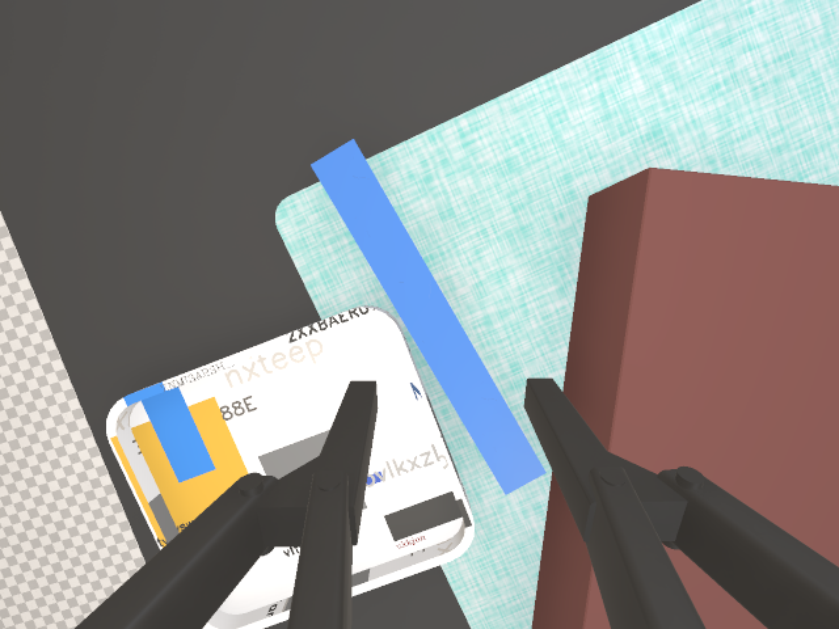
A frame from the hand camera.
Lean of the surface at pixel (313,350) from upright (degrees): 90
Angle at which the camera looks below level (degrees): 84
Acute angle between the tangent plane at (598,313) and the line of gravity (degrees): 0
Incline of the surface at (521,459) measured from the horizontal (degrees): 0
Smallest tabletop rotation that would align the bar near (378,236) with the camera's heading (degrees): 28
